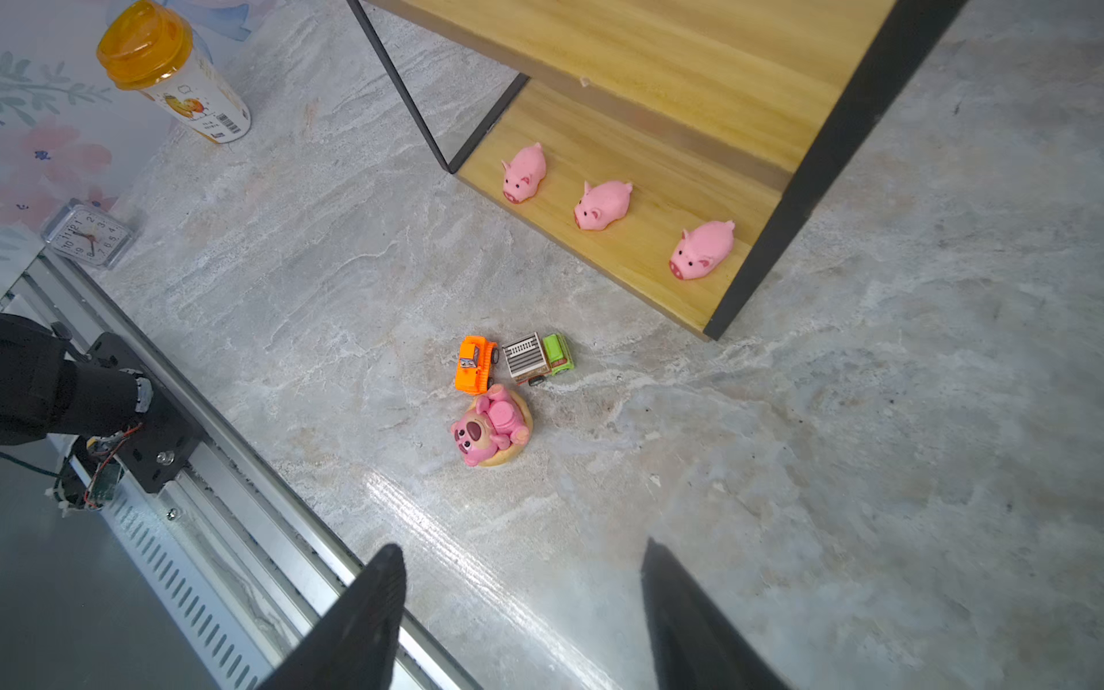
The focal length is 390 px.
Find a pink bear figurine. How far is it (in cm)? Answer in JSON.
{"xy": [490, 427], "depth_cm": 29.0}
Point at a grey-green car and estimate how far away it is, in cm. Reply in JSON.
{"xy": [538, 357], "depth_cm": 29.0}
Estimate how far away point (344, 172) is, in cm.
43.7
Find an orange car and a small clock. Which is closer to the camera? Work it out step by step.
Orange car: pixel (475, 364), depth ≈ 31.0 cm
Small clock: pixel (89, 233), depth ≈ 46.2 cm
Compare the depths: 31.0 < 46.2
Closer: orange car
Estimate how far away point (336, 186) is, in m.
0.435
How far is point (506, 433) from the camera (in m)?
0.291
